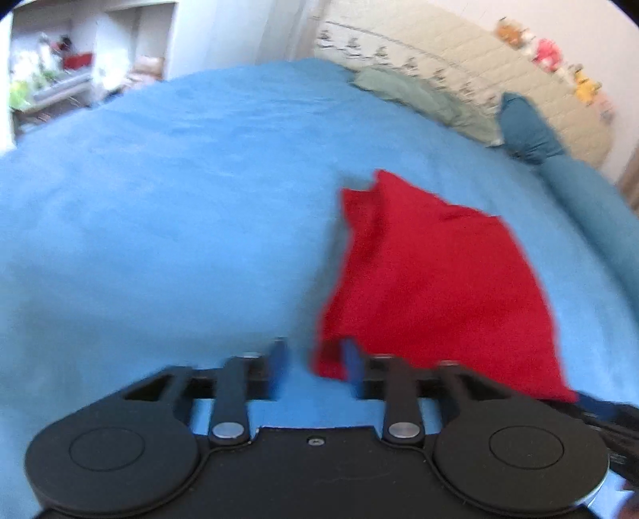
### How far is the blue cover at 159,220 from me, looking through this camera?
8.0 inches.

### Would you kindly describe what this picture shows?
A black gripper is in front of a bed with a blue cover, with a red cloth lying on it, pillows near a cream padded headboard, and a row of small plush toys behind.

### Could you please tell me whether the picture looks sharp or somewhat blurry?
The picture looks somewhat blurry overall.

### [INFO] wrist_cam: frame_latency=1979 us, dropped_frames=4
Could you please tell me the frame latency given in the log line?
The frame latency is 1979 us.

